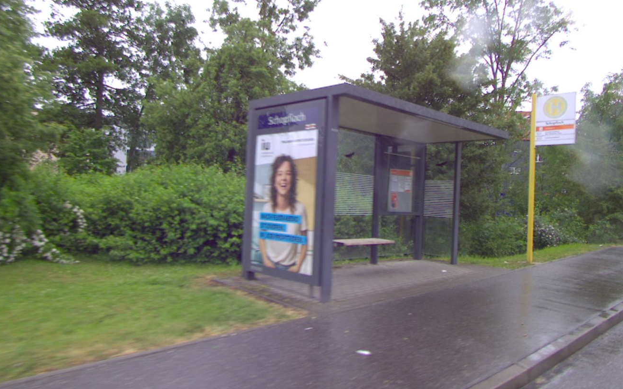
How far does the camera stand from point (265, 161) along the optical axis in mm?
6438

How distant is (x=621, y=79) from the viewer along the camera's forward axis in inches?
796

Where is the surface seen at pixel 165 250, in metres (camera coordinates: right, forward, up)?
(-3.19, 10.11, -1.18)

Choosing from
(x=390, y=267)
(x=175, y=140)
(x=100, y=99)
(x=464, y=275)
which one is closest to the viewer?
(x=464, y=275)

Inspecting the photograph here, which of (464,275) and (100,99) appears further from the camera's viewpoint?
(100,99)

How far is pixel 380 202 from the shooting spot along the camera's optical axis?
8.84 meters

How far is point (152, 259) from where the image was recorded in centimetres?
1025

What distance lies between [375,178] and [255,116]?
304 centimetres

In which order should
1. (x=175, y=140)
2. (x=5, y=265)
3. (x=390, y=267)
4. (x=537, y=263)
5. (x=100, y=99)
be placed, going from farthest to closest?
(x=100, y=99)
(x=175, y=140)
(x=537, y=263)
(x=5, y=265)
(x=390, y=267)

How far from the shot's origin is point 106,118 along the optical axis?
26997mm

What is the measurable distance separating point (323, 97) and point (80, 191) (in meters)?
8.35

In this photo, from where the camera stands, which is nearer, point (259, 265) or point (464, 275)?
point (259, 265)

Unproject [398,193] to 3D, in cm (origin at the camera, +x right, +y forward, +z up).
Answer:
(166, 931, 2)

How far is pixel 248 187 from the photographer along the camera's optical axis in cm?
672

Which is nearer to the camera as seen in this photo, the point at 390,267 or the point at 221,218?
the point at 390,267

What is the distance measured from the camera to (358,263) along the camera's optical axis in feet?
28.4

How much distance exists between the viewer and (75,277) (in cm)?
809

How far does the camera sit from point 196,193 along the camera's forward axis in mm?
10691

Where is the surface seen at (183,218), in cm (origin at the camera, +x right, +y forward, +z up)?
(-284, 1028, -50)

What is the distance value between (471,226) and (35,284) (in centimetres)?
1354

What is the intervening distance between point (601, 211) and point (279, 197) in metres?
16.4

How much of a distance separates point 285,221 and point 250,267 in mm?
905

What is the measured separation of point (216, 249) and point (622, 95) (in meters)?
17.7
